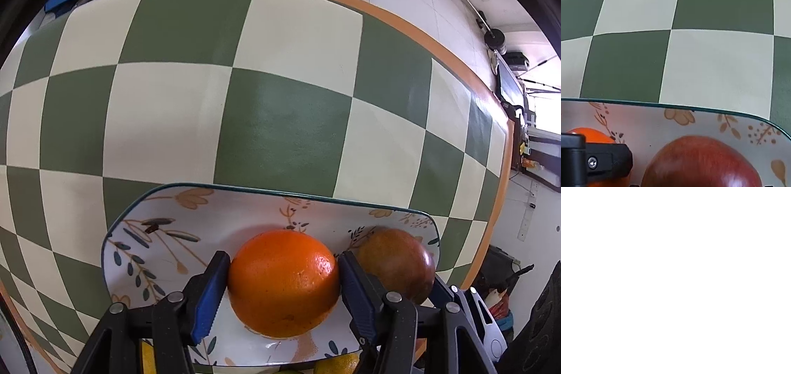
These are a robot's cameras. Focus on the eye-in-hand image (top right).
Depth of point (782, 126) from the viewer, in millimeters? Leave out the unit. 134
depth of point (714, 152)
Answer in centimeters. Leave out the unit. 9.2
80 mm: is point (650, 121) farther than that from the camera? yes
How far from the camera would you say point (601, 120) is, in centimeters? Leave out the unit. 15.4
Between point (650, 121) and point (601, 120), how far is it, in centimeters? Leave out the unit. 4.3
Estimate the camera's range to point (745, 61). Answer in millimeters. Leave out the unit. 152
